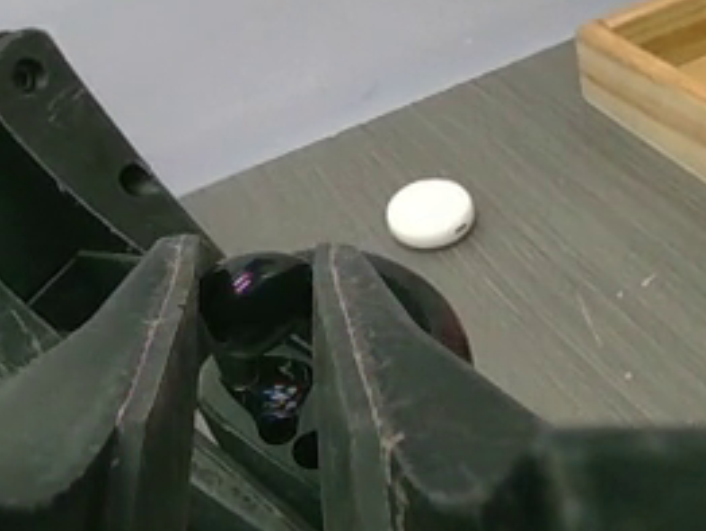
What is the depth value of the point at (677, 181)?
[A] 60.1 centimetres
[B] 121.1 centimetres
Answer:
[A] 60.1 centimetres
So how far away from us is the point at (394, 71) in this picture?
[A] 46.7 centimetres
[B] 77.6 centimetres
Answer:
[B] 77.6 centimetres
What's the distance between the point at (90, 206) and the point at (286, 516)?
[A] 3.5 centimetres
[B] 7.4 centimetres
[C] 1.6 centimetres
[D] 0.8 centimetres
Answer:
[B] 7.4 centimetres
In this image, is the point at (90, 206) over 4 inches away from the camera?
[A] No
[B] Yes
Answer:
[B] Yes
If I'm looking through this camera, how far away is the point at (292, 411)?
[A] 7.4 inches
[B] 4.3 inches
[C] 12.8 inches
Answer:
[A] 7.4 inches
